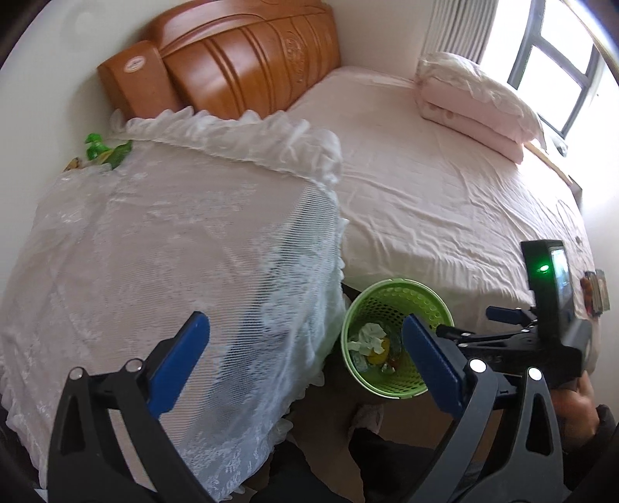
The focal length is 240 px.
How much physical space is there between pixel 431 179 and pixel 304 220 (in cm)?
67.8

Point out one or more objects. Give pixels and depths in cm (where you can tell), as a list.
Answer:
- wooden headboard [240, 66]: 56.3 cm
- white lace cover [174, 263]
- bin [397, 337]
- pink bed [445, 201]: 66.8 cm

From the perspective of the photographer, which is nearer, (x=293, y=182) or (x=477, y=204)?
(x=293, y=182)

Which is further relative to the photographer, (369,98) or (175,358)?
(369,98)

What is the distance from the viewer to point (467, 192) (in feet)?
2.291

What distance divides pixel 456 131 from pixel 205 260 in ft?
4.119

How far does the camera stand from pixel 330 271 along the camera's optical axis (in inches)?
13.86

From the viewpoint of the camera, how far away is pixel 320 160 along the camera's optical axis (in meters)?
0.275

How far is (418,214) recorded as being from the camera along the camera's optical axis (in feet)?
2.086

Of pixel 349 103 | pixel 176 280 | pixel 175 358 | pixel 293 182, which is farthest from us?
pixel 349 103

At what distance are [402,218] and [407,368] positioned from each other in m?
0.424

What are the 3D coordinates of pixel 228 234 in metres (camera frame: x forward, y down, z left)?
(0.232, -0.017, 0.077)

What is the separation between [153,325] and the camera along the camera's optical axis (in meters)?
0.184

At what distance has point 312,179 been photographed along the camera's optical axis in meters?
0.267

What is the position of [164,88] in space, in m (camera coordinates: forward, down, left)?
(0.409, -0.403, 0.347)

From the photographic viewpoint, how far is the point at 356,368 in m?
0.605

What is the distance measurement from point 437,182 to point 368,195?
29.5 centimetres

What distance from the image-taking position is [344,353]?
0.436m
